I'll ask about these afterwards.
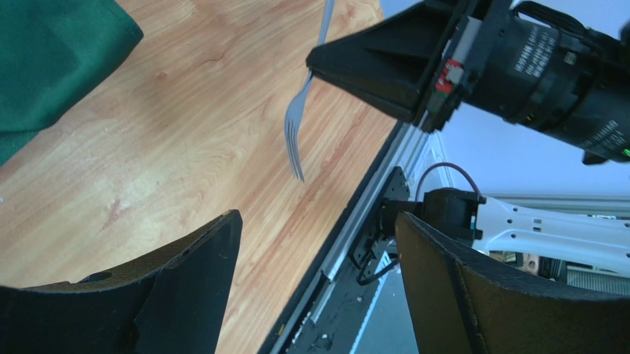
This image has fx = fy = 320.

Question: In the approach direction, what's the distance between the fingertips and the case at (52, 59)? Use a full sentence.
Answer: The case at (52, 59) lies ahead of the gripper tips, along the gripper axis, by 9.4 centimeters.

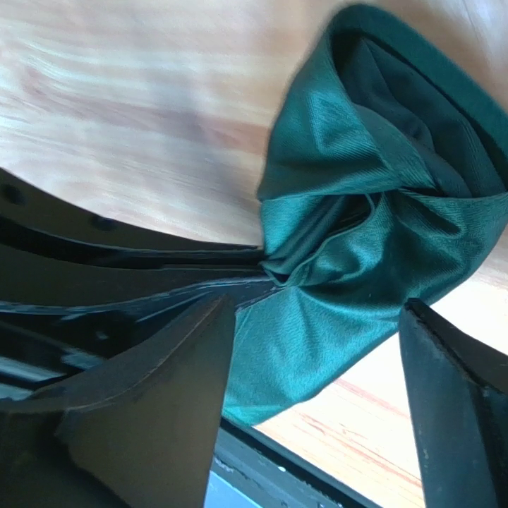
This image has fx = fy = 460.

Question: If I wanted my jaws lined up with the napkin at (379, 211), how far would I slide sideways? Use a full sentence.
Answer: The TCP must translate sideways to align with the napkin at (379, 211), by 2.2 centimeters to the right.

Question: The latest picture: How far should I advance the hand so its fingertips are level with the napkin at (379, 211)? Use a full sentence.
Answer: The forward offset of the napkin at (379, 211) from the gripper's fingertips along the gripper's pointing direction is 2.5 centimeters.

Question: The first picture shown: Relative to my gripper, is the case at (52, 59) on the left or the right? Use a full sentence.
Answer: The lateral correction needed for the case at (52, 59) is to the left.

